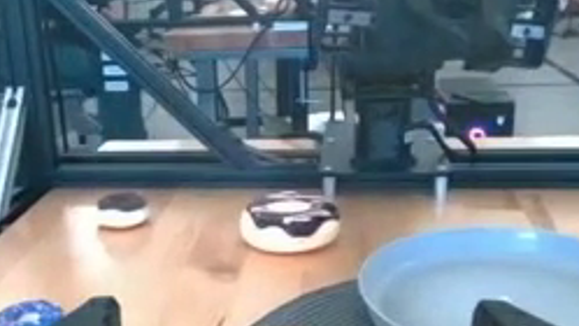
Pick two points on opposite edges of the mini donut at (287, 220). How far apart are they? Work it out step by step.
Real size: about 8.4 cm
Opposite edges: (240, 222), (340, 222)
Size in pixels = 340 - 240 = 100 px
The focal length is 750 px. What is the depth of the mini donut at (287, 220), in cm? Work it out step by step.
Depth = focal length * real size / size in pixels = 750 * 8.4 / 100 = 63.0 cm
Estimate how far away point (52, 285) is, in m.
0.58
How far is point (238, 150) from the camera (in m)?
0.76
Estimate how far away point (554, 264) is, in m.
0.54
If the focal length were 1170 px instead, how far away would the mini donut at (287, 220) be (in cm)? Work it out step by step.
Depth = focal length * real size / size in pixels = 1170 * 8.4 / 100 = 98.3 cm
